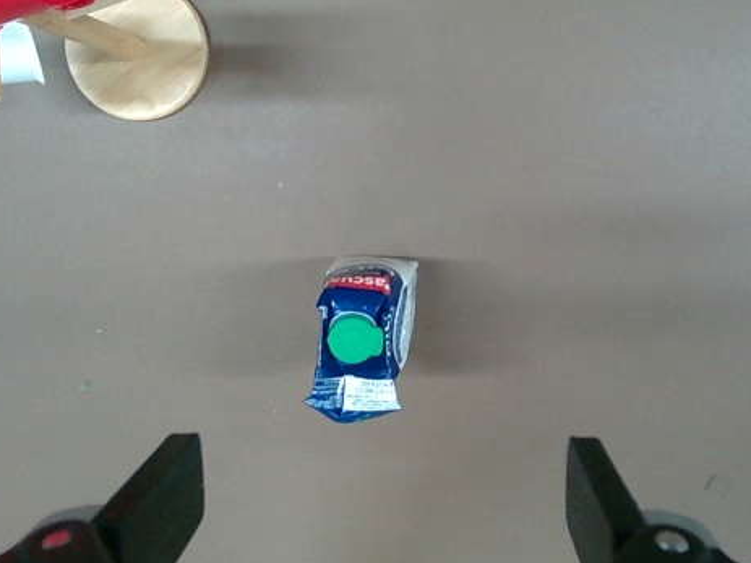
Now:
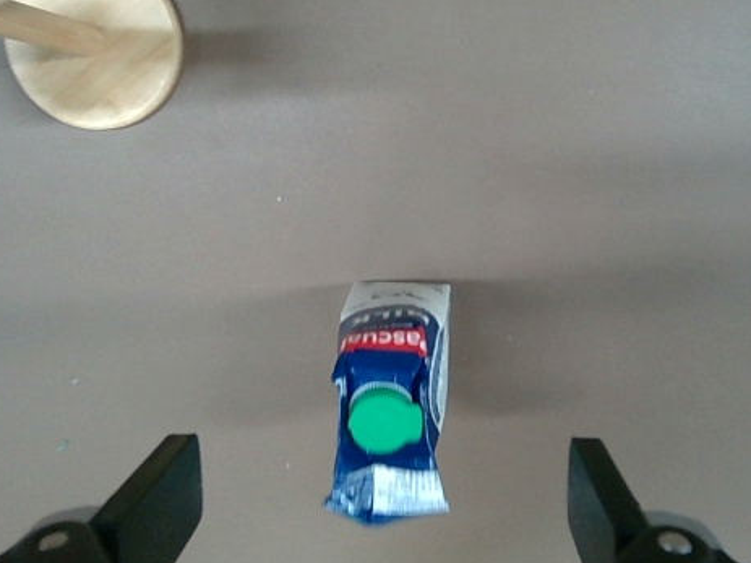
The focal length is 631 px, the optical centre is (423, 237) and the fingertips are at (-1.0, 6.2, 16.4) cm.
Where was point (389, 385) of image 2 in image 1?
[359, 313]
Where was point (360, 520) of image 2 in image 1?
[333, 415]
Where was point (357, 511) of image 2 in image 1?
[331, 409]
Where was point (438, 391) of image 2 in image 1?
[401, 340]
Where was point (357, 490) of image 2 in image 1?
[331, 393]
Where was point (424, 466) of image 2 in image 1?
[383, 376]
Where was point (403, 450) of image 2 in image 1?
[367, 362]
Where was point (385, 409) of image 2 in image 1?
[355, 330]
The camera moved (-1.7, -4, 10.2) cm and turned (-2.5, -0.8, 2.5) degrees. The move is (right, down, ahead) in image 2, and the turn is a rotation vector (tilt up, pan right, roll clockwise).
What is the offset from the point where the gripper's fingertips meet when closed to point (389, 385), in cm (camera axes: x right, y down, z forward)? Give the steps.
Same point in image 1: (359, 313)
Lens distortion: small
Without the rotation = (359, 313) rotated by (2.5, 0.8, -2.5) degrees = (371, 288)
Disparity in y = 288 - 385 = -97 px
Pixels from centre = 288 - 237 = 51 px
Depth = (focal length × move down - pixels from centre × move ahead) / disparity = (631 × (-4) - 51 × 10.2) / (-97) = (-2524 - 520.2) / (-97) = -3044.2 / (-97) = 31.4 cm
Right of the camera = (x - centre x) × depth / focal length = (389 - 423) × 31.4 / 631 = -1.7 cm
Down from the camera = (y - centre y) × depth / focal length = (385 - 237) × 31.4 / 631 = 7.4 cm
Offset = (right, down, depth) - fingertips = (-1.7, 7.4, 31.4) - (-1.0, 6.2, 16.4) = (-0.7, 1.2, 15.0) cm
Would the fingertips close on that exact spot? no
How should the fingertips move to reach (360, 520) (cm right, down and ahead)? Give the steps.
Same point in image 1: (333, 415)
Lens distortion: small
Without the rotation = (333, 415) rotated by (2.5, 0.8, -2.5) degrees = (350, 389)
Disparity in y = 389 - 520 = -131 px
Pixels from centre = 389 - 237 = 152 px
Depth = (focal length × move down - pixels from centre × move ahead) / disparity = (631 × (-4) - 152 × 10.2) / (-131) = (-2524 - 1550.4) / (-131) = -4074.4 / (-131) = 31.1 cm
Right of the camera = (x - centre x) × depth / focal length = (360 - 423) × 31.1 / 631 = -3.1 cm
Down from the camera = (y - centre y) × depth / focal length = (520 - 237) × 31.1 / 631 = 13.9 cm
Offset = (right, down, depth) - fingertips = (-3.1, 13.9, 31.1) - (-1.0, 6.2, 16.4) = (-2.1, 7.7, 14.7) cm
Would the fingertips close on that exact spot? no
